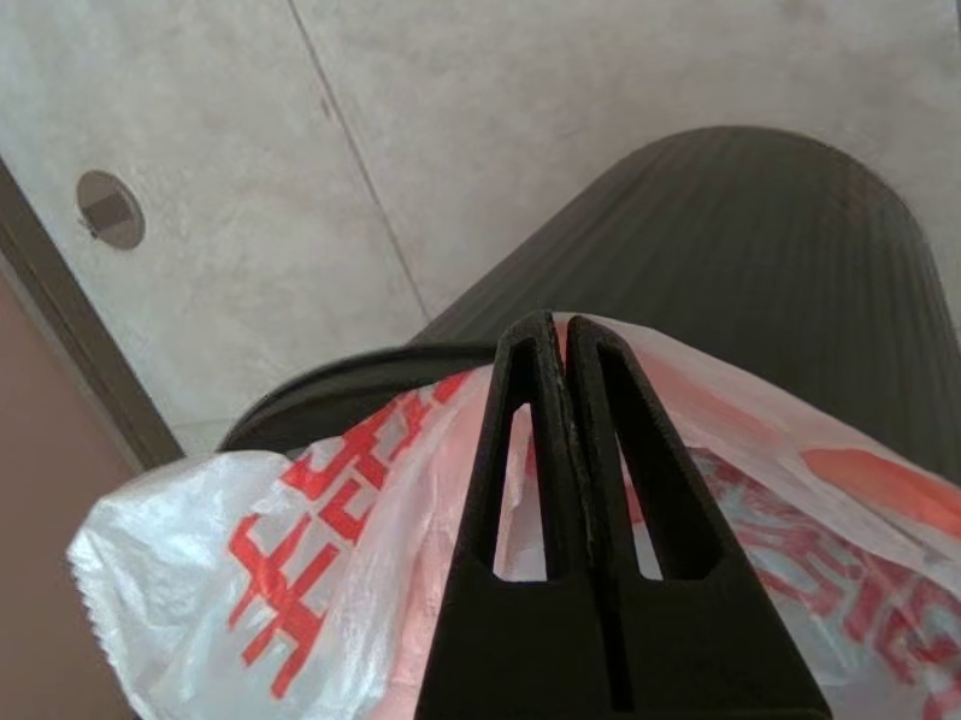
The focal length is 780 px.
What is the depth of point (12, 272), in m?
0.576
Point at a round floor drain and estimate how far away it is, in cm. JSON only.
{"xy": [110, 210], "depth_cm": 56.1}
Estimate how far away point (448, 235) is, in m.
0.458
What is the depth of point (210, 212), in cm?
52.4
